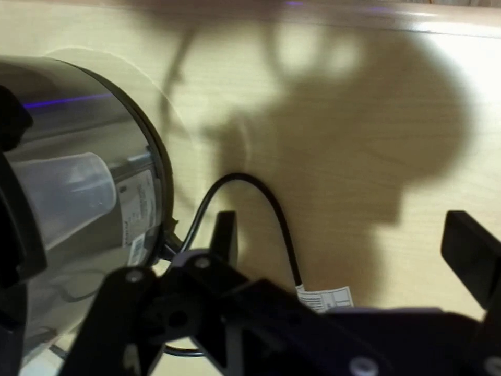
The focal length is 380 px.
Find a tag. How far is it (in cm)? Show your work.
Pixel: (135, 187)
Opposite edges: (134, 175), (140, 235)
Size in the image = √((140 - 134)² + (235 - 175)²) = 60 px
Real size ≈ 5.7 cm
Depth = focal length × real size / size in the image = 380 × 5.7 / 60 = 36.1 cm
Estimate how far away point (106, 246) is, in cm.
31.4
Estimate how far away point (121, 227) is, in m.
0.328
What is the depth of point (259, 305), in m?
0.089
